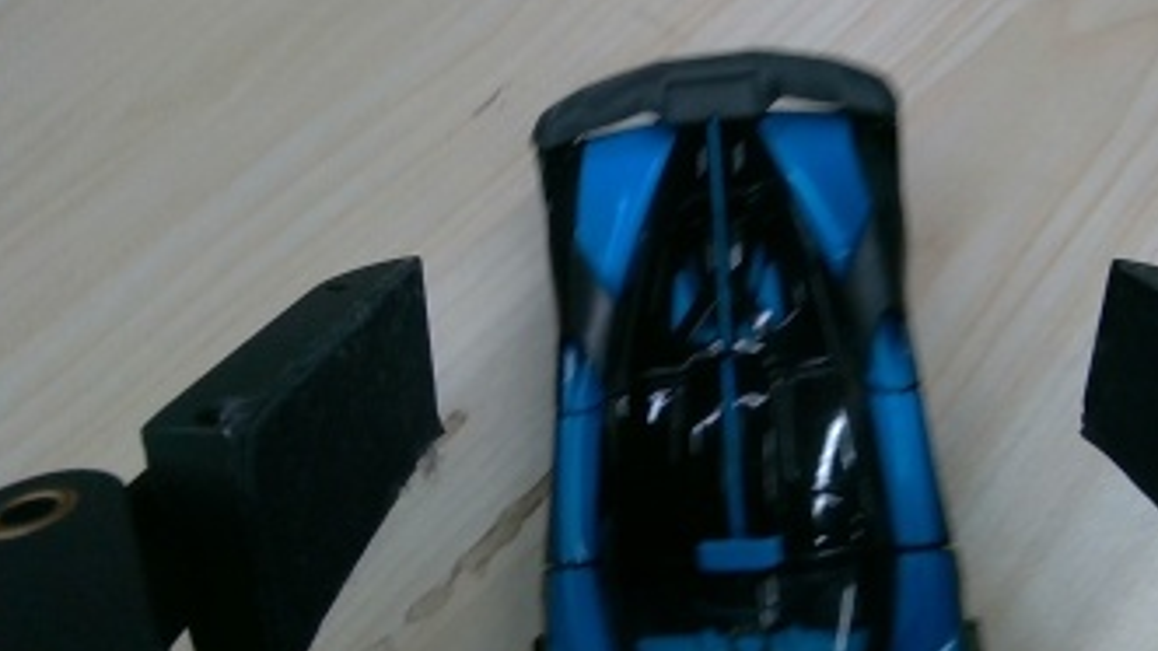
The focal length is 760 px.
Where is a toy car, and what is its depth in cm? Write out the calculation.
Pixel: (750, 537)
Edges: (562, 362), (912, 355)
Span in pixels = √((912 - 562)² + (362 - 355)²) = 350 px
Actual span ≈ 5.6 cm
Distance = focal length × actual span / span in pixels = 760 × 5.6 / 350 = 12.2 cm
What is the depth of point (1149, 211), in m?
0.16
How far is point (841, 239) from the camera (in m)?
0.12
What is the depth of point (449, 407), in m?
0.16
